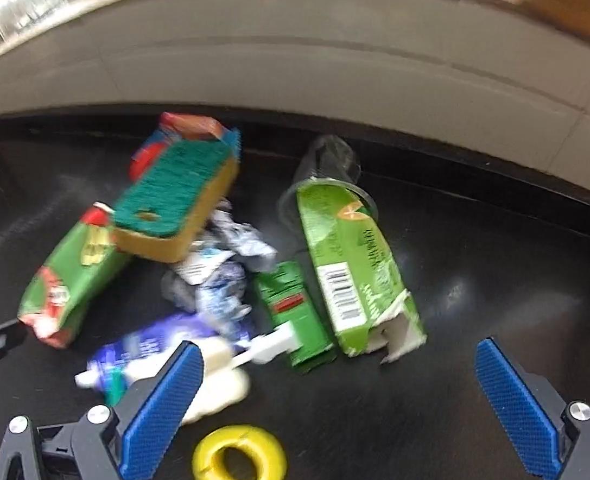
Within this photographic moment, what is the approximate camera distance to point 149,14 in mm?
212

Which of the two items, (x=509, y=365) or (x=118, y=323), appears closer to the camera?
(x=509, y=365)

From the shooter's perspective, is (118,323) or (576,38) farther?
(118,323)

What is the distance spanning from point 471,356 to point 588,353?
111 millimetres

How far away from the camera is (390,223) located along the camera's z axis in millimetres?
253

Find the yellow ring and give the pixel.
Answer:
(239, 464)

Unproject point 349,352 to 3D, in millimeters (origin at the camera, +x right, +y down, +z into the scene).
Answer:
(31, 65, 183)

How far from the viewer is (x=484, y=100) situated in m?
0.187

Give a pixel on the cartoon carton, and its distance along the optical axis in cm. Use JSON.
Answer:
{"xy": [347, 270], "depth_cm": 19.6}

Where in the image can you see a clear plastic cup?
(328,165)

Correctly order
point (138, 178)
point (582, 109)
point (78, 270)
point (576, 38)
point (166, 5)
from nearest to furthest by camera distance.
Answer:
point (576, 38), point (582, 109), point (166, 5), point (78, 270), point (138, 178)

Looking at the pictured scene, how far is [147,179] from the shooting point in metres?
0.228

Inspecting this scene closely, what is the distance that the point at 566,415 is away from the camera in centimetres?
5.3

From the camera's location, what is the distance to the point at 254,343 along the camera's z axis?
0.637 feet

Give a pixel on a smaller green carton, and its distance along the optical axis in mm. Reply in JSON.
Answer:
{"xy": [292, 319], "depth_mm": 203}

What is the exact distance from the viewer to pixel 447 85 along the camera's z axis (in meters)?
0.191

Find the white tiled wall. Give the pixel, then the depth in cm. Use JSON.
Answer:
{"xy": [338, 74], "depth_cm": 22.0}

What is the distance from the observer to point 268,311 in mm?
216

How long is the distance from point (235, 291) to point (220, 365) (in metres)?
0.050

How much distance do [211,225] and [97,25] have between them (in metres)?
0.239

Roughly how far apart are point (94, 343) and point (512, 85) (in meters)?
0.372

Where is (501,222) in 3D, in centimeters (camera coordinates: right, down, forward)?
(17.1, -1.6, 24.0)
